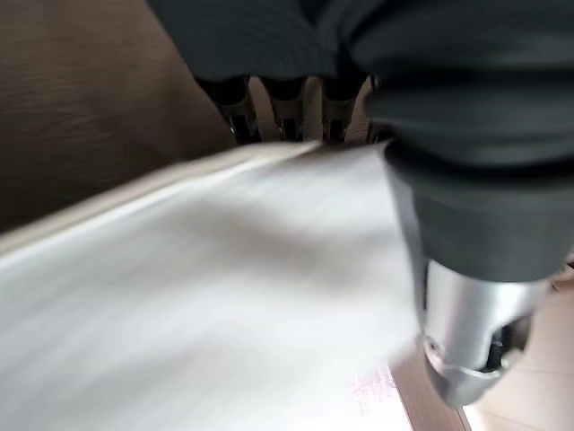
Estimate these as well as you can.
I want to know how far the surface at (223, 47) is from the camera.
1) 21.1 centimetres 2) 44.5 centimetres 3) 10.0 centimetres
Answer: 3
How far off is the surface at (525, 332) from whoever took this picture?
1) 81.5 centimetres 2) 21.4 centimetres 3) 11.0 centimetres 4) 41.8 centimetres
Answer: 3
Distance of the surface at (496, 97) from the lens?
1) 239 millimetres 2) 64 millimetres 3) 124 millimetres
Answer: 2
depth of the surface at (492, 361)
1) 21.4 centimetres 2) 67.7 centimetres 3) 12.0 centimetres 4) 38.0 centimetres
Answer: 3
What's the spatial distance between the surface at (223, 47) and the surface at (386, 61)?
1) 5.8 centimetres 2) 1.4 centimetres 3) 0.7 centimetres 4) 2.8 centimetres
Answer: 1
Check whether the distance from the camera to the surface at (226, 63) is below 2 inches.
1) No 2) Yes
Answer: 1
